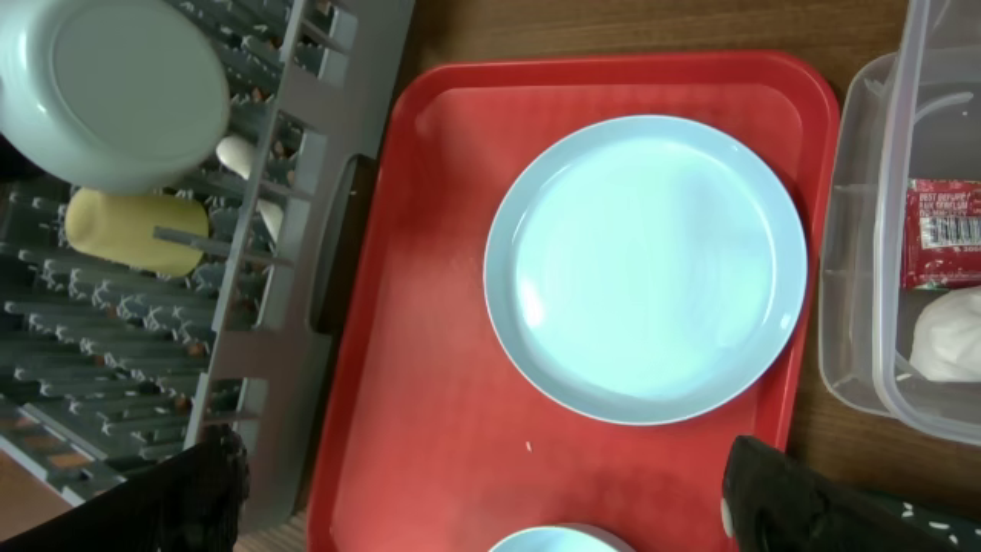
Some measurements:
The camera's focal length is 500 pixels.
(1) Estimate how much forward motion is left before the fingertips draw even with the white tissue at (954, 336).
[a] 2.5 cm [b] 11.3 cm [c] 24.2 cm [d] 5.3 cm
Solution: [b]
(2) Would the tool's pointing direction hit within 4.7 cm of the light-blue plate at (644, 267)?
[a] Yes [b] No
Solution: [b]
(3) Tell me which way, left or right, the TCP should go for the red sachet at (949, 230).
[a] left [b] right
Solution: [b]
(4) Does the end effector need a leftward or rightward shift to align with the white tissue at (954, 336)?
[a] left [b] right
Solution: [b]
(5) Going 40 cm along the direction the fingers point: short of the light-blue plate at (644, 267) still?
[a] Yes [b] No
Solution: [b]
